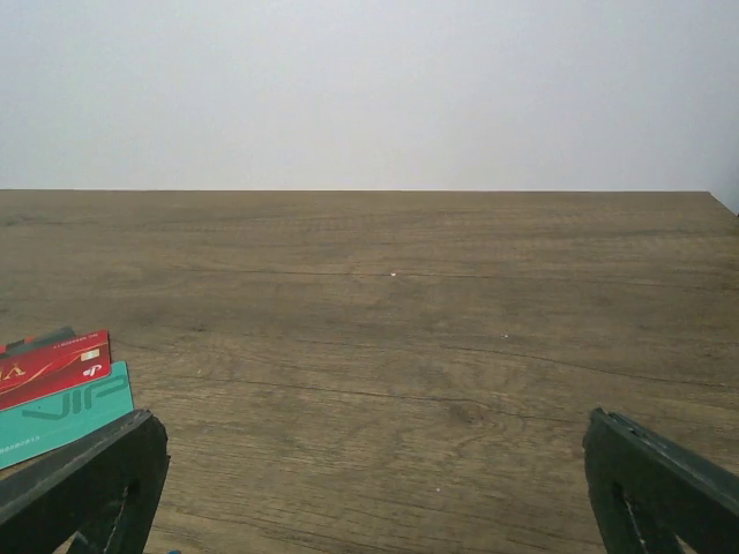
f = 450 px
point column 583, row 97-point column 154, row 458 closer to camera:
point column 154, row 458
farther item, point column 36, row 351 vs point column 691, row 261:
point column 691, row 261
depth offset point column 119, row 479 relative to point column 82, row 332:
-9.5 in
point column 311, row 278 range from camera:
14.2 in
